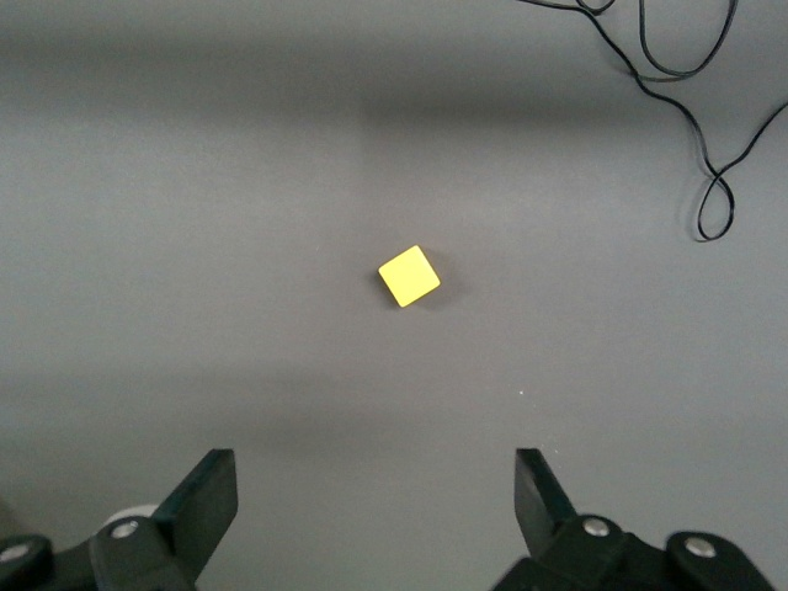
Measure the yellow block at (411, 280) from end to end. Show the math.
True span: about 5.0 cm
Endpoints: (397, 256), (421, 296)
Span in the image = sqrt((421 - 397)^2 + (296 - 256)^2) = 47 px
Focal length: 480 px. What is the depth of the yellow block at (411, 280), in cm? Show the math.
Distance from the camera = focal length * true span / span in the image = 480 * 5.0 / 47 = 51.1 cm
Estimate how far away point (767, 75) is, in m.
0.52
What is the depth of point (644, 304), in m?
0.56
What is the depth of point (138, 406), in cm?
60.0
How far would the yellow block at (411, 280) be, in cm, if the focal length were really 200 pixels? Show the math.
Distance from the camera = focal length * true span / span in the image = 200 * 5.0 / 47 = 21.3 cm
